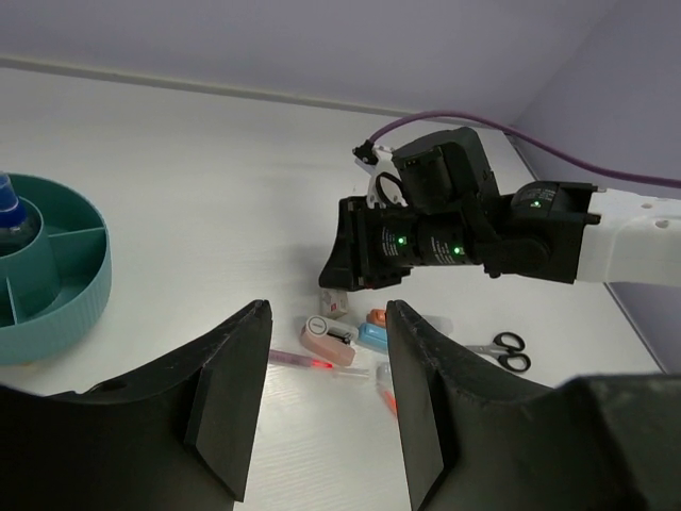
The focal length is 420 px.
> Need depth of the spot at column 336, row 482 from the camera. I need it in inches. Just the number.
15.8
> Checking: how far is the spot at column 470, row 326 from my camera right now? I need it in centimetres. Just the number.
57.5
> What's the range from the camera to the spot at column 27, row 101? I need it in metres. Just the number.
0.506
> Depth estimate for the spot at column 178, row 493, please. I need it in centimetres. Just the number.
7.2
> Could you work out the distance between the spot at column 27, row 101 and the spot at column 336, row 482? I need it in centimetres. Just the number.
57.1
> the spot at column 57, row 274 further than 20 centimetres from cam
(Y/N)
Y
